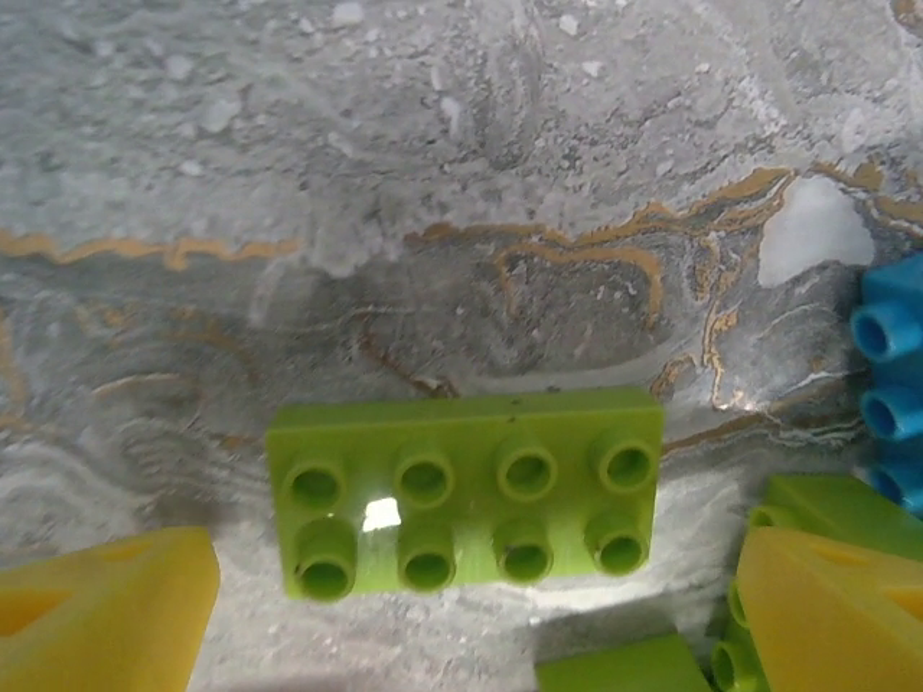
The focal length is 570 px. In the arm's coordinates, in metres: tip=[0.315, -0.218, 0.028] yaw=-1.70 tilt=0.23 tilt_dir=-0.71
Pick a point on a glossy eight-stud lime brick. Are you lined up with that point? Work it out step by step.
Glossy eight-stud lime brick: at (469, 492)
Spot straight below the gripper: (475, 552)
Error right in the image ≈ -0.002 m
Error up in the image ≈ 0.012 m
Image right, in the arm's axes = (cos(yaw), sin(yaw)) = (cos(-1.70), sin(-1.70)) = (-0.129, -0.992)
Image up, in the arm's axes = (-sin(yaw), cos(yaw)) = (0.992, -0.129)
Move = error right * image right + error up * image up = -0.002 * (-0.129, -0.992) + 0.012 * (0.992, -0.129) = (0.012, 0.000) m
New position = tip + move = (0.315, -0.218) + (0.012, 0.000) = (0.327, -0.218) m
Length of the move = sqrt(0.012^2 + 0.000^2) = 0.012 m
Lined up (within 0.02 m)? 0.012 < 0.02, so yes
